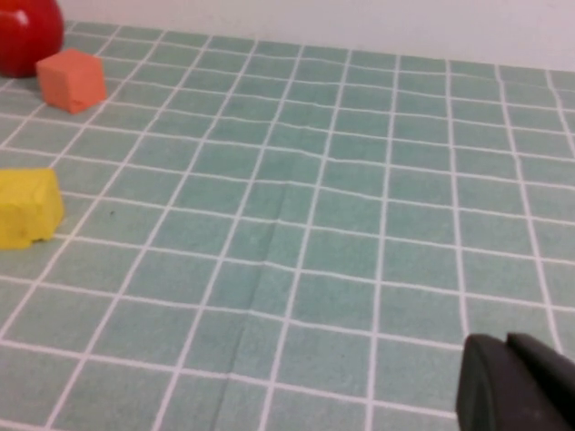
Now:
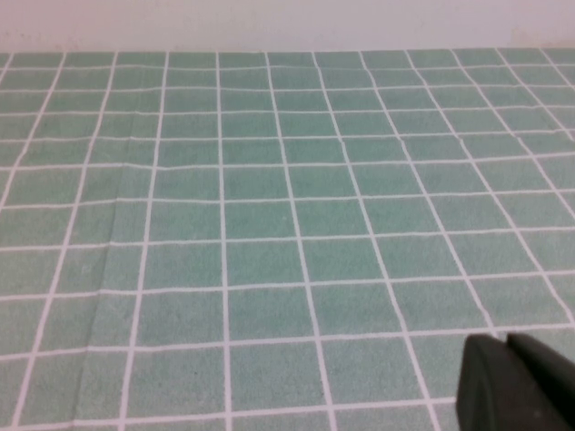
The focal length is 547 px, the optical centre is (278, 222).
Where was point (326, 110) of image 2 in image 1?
[503, 124]
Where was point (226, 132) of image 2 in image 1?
[397, 133]
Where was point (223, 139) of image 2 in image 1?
[394, 139]
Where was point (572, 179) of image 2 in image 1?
out of view
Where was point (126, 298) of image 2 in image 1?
[286, 273]
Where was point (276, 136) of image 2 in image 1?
[447, 144]
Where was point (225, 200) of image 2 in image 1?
[388, 199]
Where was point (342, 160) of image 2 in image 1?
[516, 177]
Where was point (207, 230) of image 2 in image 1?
[367, 224]
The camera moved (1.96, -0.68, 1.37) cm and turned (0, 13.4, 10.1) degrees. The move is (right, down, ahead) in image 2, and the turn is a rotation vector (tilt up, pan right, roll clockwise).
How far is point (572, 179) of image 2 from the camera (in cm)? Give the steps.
In image 1: out of view, so can't triangulate
Estimated depth ≈ 44.0 cm
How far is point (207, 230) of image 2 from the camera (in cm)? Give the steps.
In image 1: (367, 224)
Lens distortion: small
Without the rotation = (367, 224) rotated by (0, -13.4, -10.1) degrees = (238, 220)
Shift in x = 238 − 207 = 31 px
Pixels from centre = 238 − 278 = -40 px
Depth = (focal length × move right − pixels from centre × move ahead) ÷ shift = (547 × 1.96 − (-40) × 1.37) ÷ 31 = (1072.12 − (-54.8)) ÷ 31 = 1126.92 ÷ 31 = 36.4 cm
